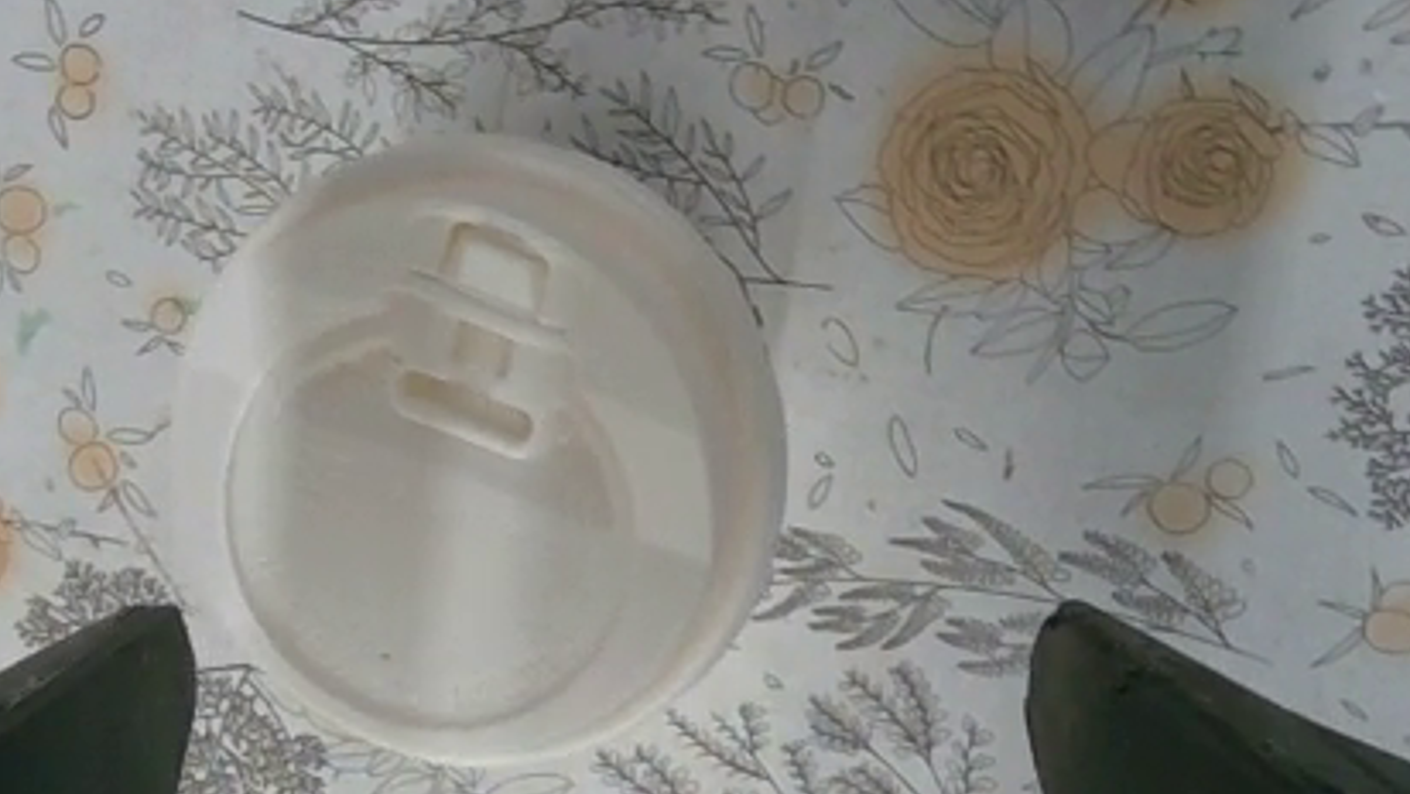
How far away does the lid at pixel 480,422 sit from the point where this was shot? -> 19.9cm or so.
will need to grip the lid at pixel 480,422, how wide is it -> About 8.5cm.
